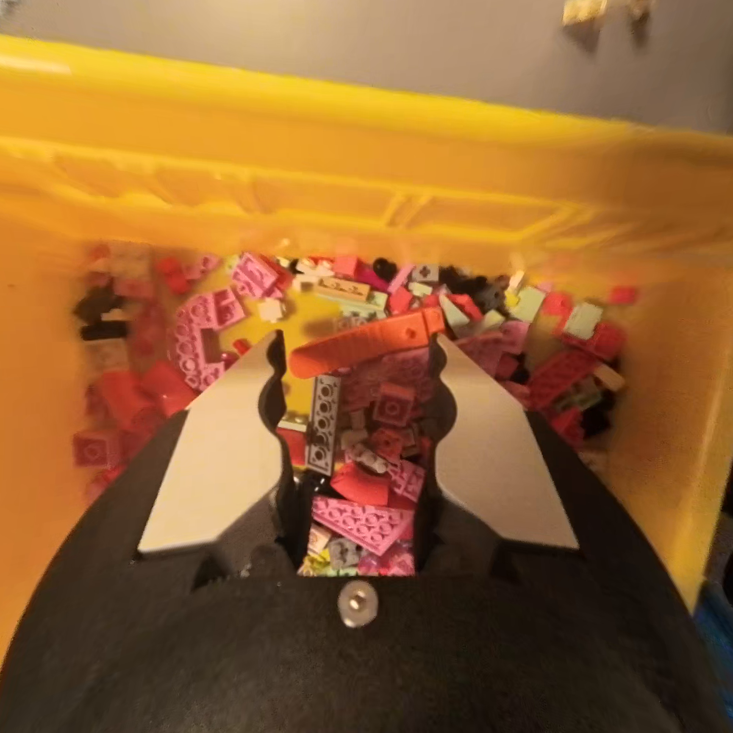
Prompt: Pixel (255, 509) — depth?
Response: About 6.6 cm from the camera.

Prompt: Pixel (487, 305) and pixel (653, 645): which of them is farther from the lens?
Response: It's pixel (487, 305).

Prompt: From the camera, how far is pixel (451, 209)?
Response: Close to 9.8 cm.

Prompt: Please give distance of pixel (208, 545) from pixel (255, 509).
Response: I'd say 1.0 cm.

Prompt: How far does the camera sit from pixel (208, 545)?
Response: 6.0 cm.

